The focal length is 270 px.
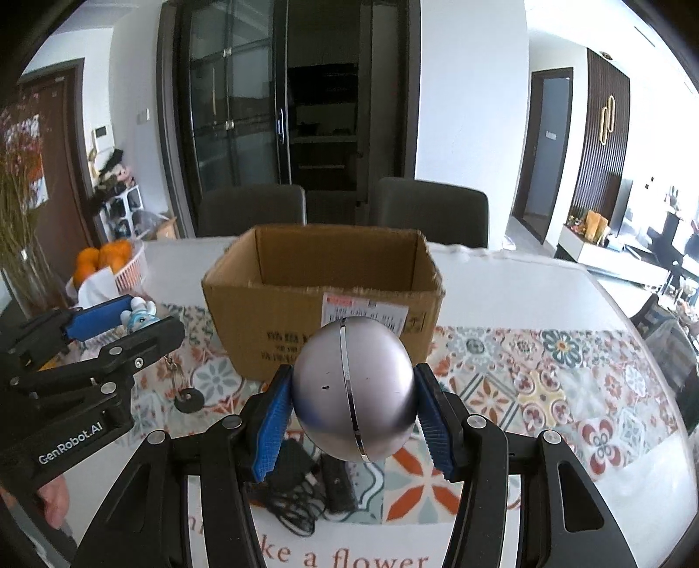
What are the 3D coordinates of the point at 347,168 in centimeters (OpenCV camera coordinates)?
(-6.4, -160.3, 299.8)

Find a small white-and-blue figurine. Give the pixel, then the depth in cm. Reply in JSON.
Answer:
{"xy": [139, 315], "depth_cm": 11.9}

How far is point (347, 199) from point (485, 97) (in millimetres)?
2237

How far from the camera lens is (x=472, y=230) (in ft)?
2.46

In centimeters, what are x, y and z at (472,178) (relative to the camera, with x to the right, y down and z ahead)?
(64.7, -66.7, 125.1)

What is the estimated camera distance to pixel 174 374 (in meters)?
0.32

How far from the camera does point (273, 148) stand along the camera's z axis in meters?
1.34

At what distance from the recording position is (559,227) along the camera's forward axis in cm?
207.5

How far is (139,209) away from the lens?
1.37 m

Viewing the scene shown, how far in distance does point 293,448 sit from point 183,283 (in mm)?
454

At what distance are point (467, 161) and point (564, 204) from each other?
1707 millimetres

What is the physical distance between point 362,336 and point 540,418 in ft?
1.08

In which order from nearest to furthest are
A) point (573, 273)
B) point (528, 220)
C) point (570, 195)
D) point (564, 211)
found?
point (573, 273) → point (570, 195) → point (564, 211) → point (528, 220)

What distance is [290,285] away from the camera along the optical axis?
39.9 cm

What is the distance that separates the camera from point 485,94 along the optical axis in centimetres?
94.5

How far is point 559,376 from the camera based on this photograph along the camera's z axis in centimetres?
31.8

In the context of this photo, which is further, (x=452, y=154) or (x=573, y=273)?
(x=452, y=154)

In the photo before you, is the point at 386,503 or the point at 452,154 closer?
the point at 386,503

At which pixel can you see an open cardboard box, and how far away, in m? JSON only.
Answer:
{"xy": [267, 337], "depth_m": 0.267}
